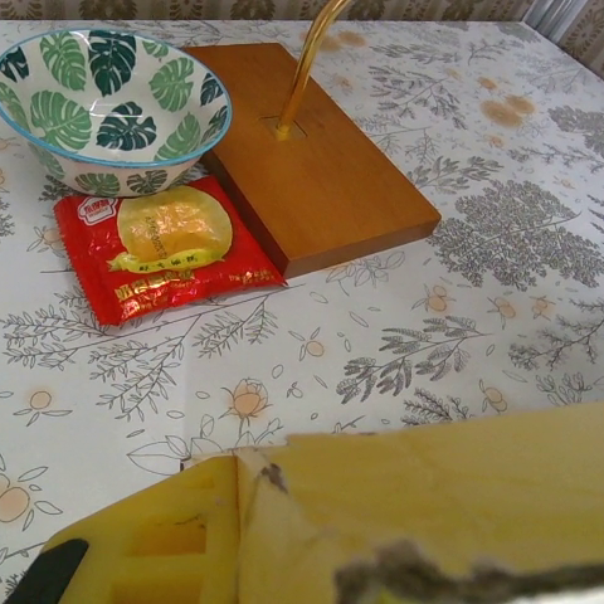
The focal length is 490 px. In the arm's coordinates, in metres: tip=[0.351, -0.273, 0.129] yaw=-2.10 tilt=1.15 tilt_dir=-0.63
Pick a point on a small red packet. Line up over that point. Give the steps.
Small red packet: at (173, 248)
Spot straight below the gripper: (177, 586)
Error right in the picture ≈ -0.015 m
Error up in the picture ≈ 0.150 m
Picture right, in the arm's axes = (cos(yaw), sin(yaw)) = (cos(-2.10), sin(-2.10)) = (-0.505, -0.863)
Picture up, in the arm's axes = (-sin(yaw), cos(yaw)) = (0.863, -0.505)
Move = error right * picture right + error up * picture up = -0.015 * (-0.505, -0.863) + 0.150 * (0.863, -0.505) = (0.137, -0.063) m
New position = tip + move = (0.351, -0.273) + (0.137, -0.063) = (0.488, -0.336) m
Length of the move = sqrt(0.137^2 + (-0.063)^2) = 0.151 m
Lined up to begin with (within 0.02 m)? 0.151 >= 0.02, so no
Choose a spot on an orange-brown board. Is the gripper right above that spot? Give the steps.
Orange-brown board: at (321, 198)
Spot straight below the gripper: (177, 586)
Error right in the picture ≈ 0.070 m
Error up in the picture ≈ 0.205 m
Picture right, in the arm's axes = (cos(yaw), sin(yaw)) = (cos(-2.10), sin(-2.10)) = (-0.505, -0.863)
Picture up, in the arm's axes = (-sin(yaw), cos(yaw)) = (0.863, -0.505)
Move = error right * picture right + error up * picture up = 0.070 * (-0.505, -0.863) + 0.205 * (0.863, -0.505) = (0.142, -0.164) m
New position = tip + move = (0.351, -0.273) + (0.142, -0.164) = (0.493, -0.437) m
Length of the move = sqrt(0.142^2 + (-0.164)^2) = 0.217 m
Lined up (within 0.02 m)? 0.217 >= 0.02, so no
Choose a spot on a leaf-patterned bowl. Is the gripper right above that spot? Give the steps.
Leaf-patterned bowl: at (113, 110)
Spot straight below the gripper: (177, 586)
Error right in the picture ≈ -0.062 m
Error up in the picture ≈ 0.256 m
Picture right, in the arm's axes = (cos(yaw), sin(yaw)) = (cos(-2.10), sin(-2.10)) = (-0.505, -0.863)
Picture up, in the arm's axes = (-sin(yaw), cos(yaw)) = (0.863, -0.505)
Move = error right * picture right + error up * picture up = -0.062 * (-0.505, -0.863) + 0.256 * (0.863, -0.505) = (0.252, -0.076) m
New position = tip + move = (0.351, -0.273) + (0.252, -0.076) = (0.603, -0.349) m
Length of the move = sqrt(0.252^2 + (-0.076)^2) = 0.263 m
Lined up (within 0.02 m)? 0.263 >= 0.02, so no
